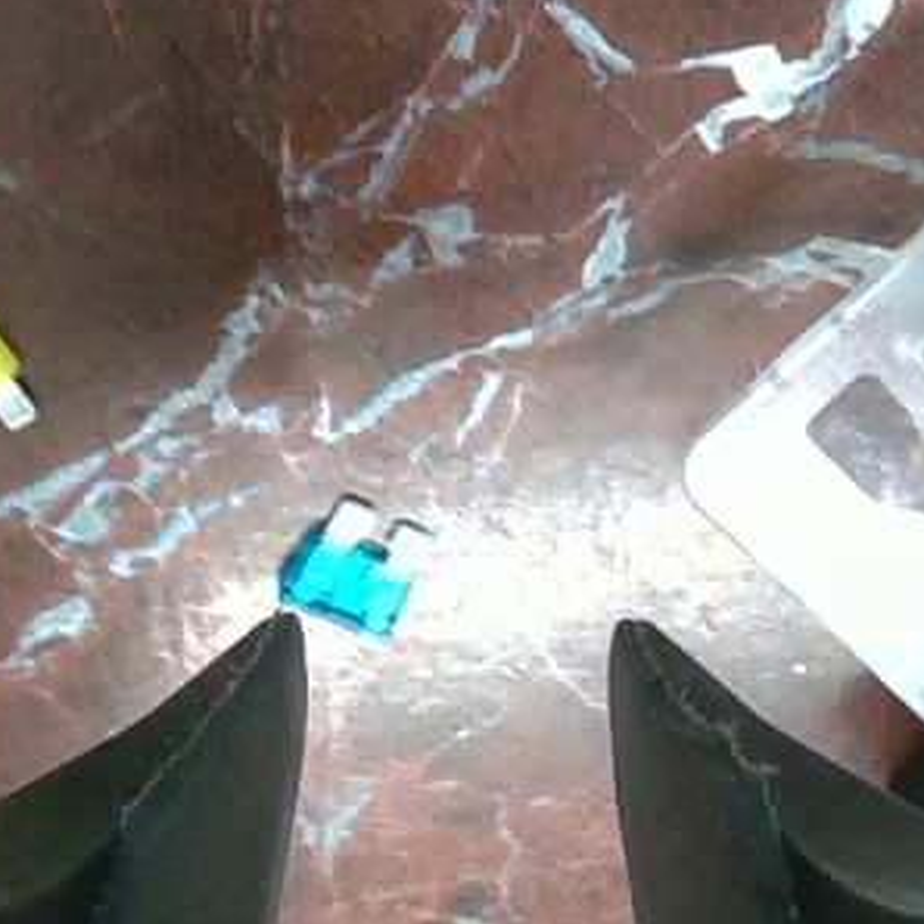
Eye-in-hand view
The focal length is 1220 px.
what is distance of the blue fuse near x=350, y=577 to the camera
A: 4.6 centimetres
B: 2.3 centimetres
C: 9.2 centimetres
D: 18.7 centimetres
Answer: D: 18.7 centimetres
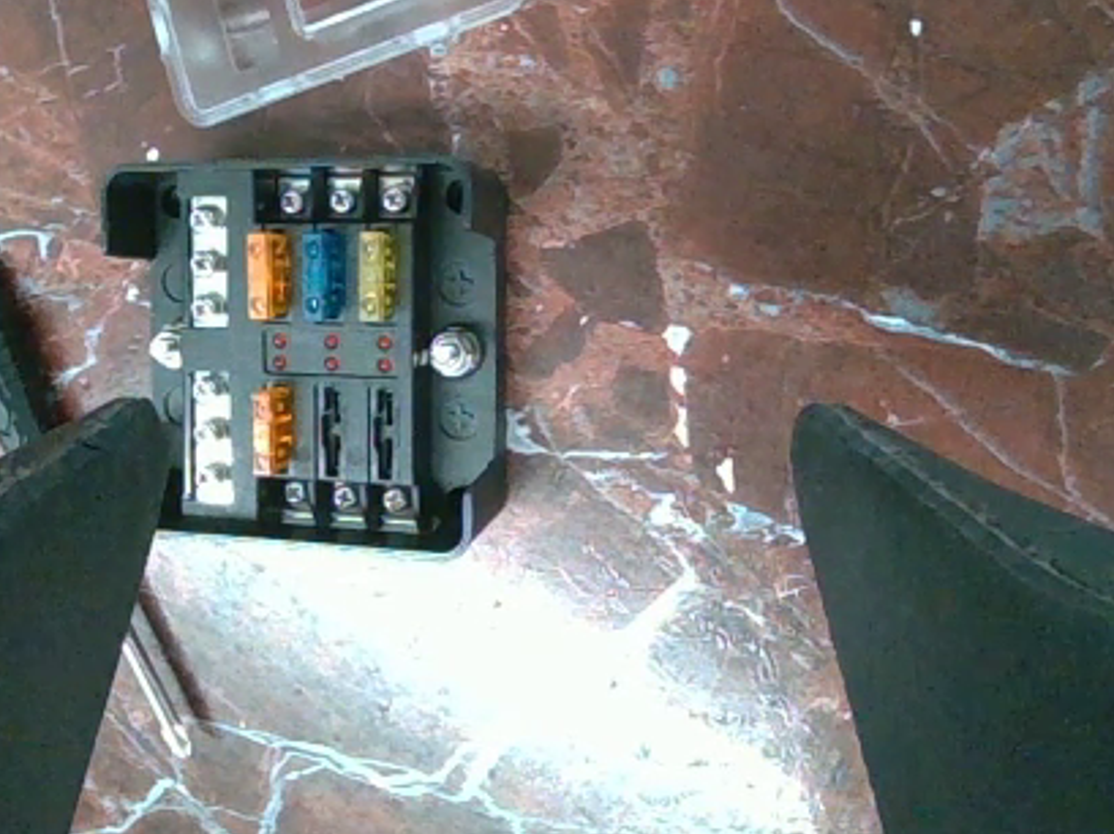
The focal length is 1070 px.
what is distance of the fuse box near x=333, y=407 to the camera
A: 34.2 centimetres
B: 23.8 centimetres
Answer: B: 23.8 centimetres
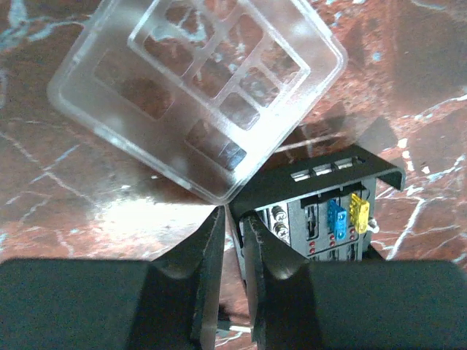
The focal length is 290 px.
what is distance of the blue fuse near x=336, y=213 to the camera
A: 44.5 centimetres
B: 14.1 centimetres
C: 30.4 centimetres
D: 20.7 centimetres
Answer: B: 14.1 centimetres
